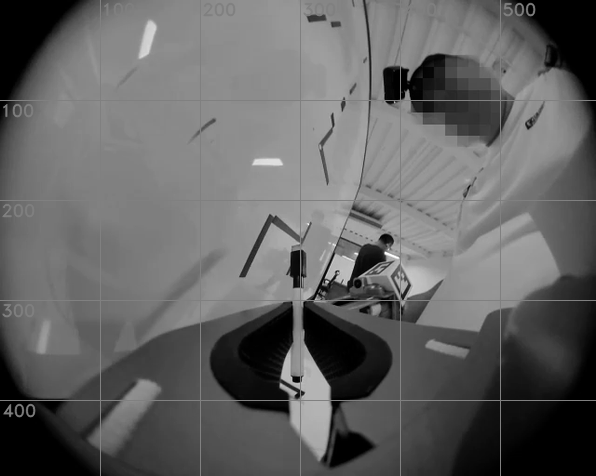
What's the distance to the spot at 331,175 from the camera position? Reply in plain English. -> Roughly 12.3 inches.
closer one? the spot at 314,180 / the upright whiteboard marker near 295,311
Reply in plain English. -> That would be the upright whiteboard marker near 295,311.
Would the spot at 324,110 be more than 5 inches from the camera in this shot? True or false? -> True
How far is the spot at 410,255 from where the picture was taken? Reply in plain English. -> Close to 170.9 inches.
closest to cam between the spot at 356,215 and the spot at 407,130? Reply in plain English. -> I'd say the spot at 407,130.
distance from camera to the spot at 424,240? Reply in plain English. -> 126.5 inches from the camera.
